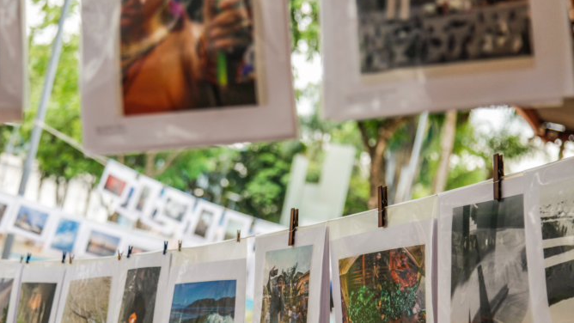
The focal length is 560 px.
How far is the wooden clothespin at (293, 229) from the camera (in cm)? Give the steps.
Edge pixels: (295, 208), (291, 245)
Real span ≈ 14.3 cm
Span in pixels = √((295 - 291)² + (245 - 208)²) = 37 px
Distance = focal length × real span / span in pixels = 560 × 14.3 / 37 = 216.4 cm
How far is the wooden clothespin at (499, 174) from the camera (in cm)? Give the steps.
Edge pixels: (498, 153), (498, 200)
Real span ≈ 12.6 cm
Span in pixels = 200 - 153 = 47 px
Distance = focal length × real span / span in pixels = 560 × 12.6 / 47 = 150.1 cm
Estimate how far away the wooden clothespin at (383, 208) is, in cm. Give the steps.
Edge pixels: (382, 185), (382, 227)
Real span ≈ 13.1 cm
Span in pixels = 227 - 185 = 42 px
Distance = focal length × real span / span in pixels = 560 × 13.1 / 42 = 174.7 cm
